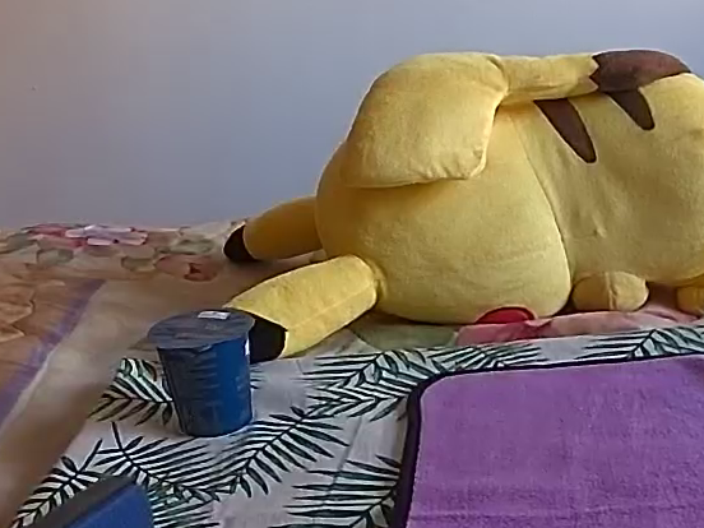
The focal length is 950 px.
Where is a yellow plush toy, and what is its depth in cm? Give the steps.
Pixel: (480, 184)
Edge pixels: (478, 53), (504, 307)
Apparent span = √((504 - 478)² + (307 - 53)²) = 255 px
Real span ≈ 20.1 cm
Distance from the camera = focal length × real span / apparent span = 950 × 20.1 / 255 = 74.9 cm
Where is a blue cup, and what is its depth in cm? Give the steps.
Pixel: (203, 351)
Edge pixels: (199, 311), (206, 435)
Apparent span = √((206 - 199)² + (435 - 311)²) = 124 px
Real span ≈ 7.4 cm
Distance from the camera = focal length × real span / apparent span = 950 × 7.4 / 124 = 56.7 cm
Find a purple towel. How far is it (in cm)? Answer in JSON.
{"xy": [593, 495], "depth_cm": 45.4}
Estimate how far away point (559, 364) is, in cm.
61.6
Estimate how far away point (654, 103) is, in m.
0.74
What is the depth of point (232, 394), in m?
0.55
